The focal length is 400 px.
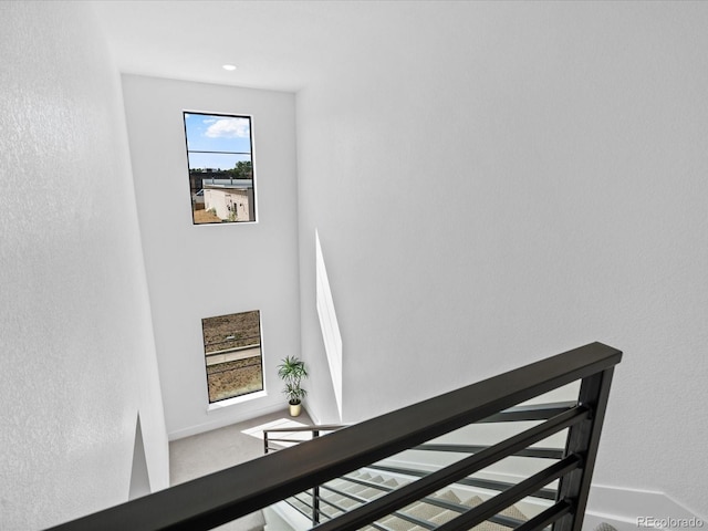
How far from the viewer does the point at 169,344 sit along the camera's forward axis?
531cm

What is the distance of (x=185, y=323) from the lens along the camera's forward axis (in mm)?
5336

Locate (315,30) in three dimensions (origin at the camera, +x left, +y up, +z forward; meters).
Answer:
(0.31, 1.89, 3.24)

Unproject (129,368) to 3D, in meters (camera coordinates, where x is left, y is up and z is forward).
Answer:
(1.41, -0.65, 2.53)

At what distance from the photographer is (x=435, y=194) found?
2645mm

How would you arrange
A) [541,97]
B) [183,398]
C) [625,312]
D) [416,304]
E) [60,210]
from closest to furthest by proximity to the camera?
[60,210], [625,312], [541,97], [416,304], [183,398]

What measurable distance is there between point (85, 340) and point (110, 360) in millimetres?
473

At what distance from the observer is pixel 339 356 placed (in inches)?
180

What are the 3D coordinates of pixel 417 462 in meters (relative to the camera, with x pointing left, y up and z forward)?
(-0.48, -1.48, 3.02)

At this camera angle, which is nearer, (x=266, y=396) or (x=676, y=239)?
(x=676, y=239)

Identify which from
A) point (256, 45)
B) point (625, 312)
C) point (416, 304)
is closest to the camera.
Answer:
point (625, 312)

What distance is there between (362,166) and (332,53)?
44.4 inches

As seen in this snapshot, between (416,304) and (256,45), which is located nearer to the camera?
(416,304)

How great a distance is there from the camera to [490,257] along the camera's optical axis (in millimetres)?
2225

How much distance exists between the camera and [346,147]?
3.89 metres

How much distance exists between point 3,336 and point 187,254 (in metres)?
4.61

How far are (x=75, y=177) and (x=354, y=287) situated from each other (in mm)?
2680

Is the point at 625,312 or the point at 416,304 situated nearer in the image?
the point at 625,312

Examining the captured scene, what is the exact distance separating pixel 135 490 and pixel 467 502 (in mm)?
2190

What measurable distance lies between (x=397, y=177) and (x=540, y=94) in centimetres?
130

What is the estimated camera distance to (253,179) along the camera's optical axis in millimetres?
5512

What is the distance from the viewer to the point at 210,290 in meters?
5.40

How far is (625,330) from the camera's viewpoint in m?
1.57
